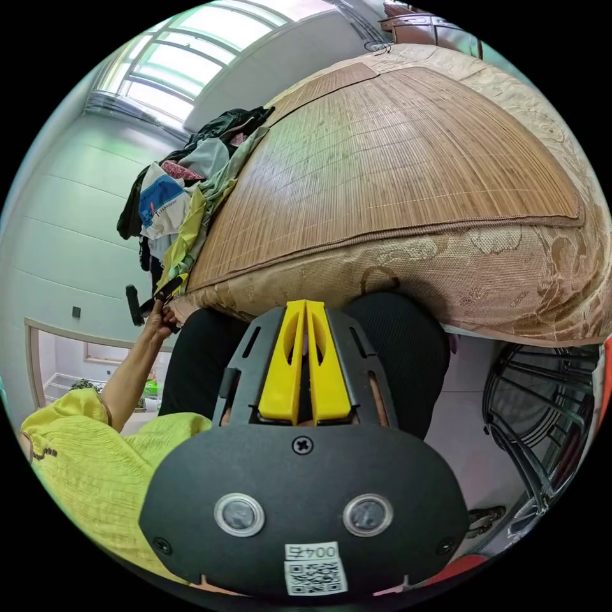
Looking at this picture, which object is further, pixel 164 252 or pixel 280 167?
pixel 164 252

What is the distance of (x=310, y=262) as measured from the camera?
0.304m

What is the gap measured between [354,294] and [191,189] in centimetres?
107.7

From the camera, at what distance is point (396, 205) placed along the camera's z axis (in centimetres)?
22.2

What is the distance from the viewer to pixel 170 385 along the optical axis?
422 mm

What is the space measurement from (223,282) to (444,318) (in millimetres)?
556

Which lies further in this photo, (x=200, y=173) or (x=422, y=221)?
(x=200, y=173)

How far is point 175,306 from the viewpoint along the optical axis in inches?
35.07

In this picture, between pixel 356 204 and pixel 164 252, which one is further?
pixel 164 252

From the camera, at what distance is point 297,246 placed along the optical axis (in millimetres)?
327

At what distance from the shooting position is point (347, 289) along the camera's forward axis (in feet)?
0.936

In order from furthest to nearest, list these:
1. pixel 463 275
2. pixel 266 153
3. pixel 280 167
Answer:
pixel 266 153, pixel 280 167, pixel 463 275

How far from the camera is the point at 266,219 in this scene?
1.391 ft

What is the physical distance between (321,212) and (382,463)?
357mm

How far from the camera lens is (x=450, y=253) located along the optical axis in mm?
177

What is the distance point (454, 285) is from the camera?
198mm

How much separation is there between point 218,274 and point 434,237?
0.565 m

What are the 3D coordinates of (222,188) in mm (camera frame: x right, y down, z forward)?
(-391, -589, 686)

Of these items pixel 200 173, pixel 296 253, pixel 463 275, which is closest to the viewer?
pixel 463 275

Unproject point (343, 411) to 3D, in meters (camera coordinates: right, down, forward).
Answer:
(0.015, 0.038, 0.062)

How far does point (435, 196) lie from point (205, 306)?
0.731 meters

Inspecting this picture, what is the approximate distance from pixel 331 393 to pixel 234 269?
0.471 m

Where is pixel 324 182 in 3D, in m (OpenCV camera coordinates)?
(0.043, -0.278, 0.325)
